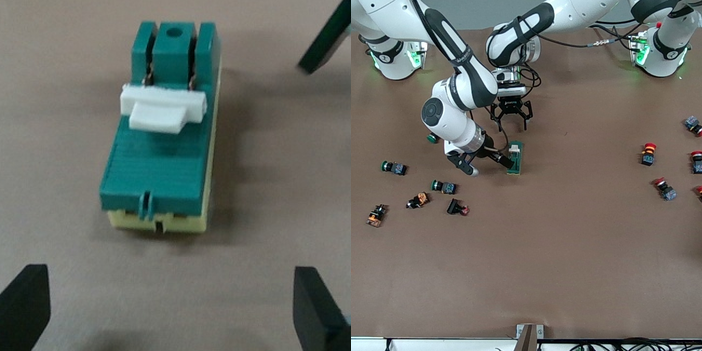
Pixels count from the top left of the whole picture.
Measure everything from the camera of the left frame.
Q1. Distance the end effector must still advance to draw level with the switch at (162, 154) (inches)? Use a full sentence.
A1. The along-axis distance from the fingertips to the switch at (162, 154) works out to 0.9 in.

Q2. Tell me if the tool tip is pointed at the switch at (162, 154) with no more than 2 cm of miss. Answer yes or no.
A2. no

